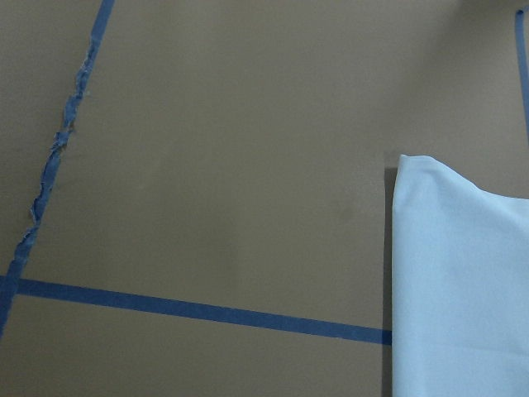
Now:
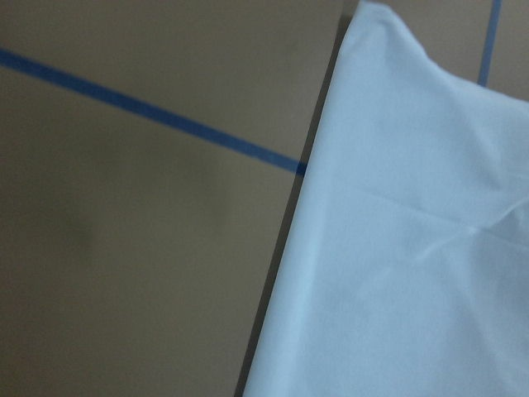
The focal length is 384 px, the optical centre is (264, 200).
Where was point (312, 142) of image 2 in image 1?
[390, 307]
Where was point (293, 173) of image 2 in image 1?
[379, 344]
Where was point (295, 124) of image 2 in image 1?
[369, 292]
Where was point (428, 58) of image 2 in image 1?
[482, 192]
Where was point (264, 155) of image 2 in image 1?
[346, 332]
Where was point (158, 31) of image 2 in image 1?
[228, 235]
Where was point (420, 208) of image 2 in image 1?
[519, 353]
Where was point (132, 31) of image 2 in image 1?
[206, 241]
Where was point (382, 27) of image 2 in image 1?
[429, 177]
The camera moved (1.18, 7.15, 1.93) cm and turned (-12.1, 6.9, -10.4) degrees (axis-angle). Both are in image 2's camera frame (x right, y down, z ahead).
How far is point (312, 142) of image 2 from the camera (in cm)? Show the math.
In image 1: (390, 307)
Lens distortion: small
With the camera's turn undone = (390, 307) rotated by (12.1, -6.9, 10.4) degrees = (324, 237)
Shift in y = 237 − 142 = 95 px
Pixels from centre = 237 − 200 = 37 px
Depth = (focal length × move down − pixels from centre × move ahead) / shift = (384 × 7.15 − 37 × 1.93) / 95 = (2745.6 − 71.41) / 95 = 2674.19 / 95 = 28.1 cm
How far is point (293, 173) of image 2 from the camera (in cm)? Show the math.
In image 1: (379, 344)
Lens distortion: small
With the camera's turn undone = (379, 344) rotated by (12.1, -6.9, 10.4) degrees = (307, 268)
Shift in y = 268 − 173 = 95 px
Pixels from centre = 268 − 200 = 68 px
Depth = (focal length × move down − pixels from centre × move ahead) / shift = (384 × 7.15 − 68 × 1.93) / 95 = (2745.6 − 131.24) / 95 = 2614.36 / 95 = 27.5 cm
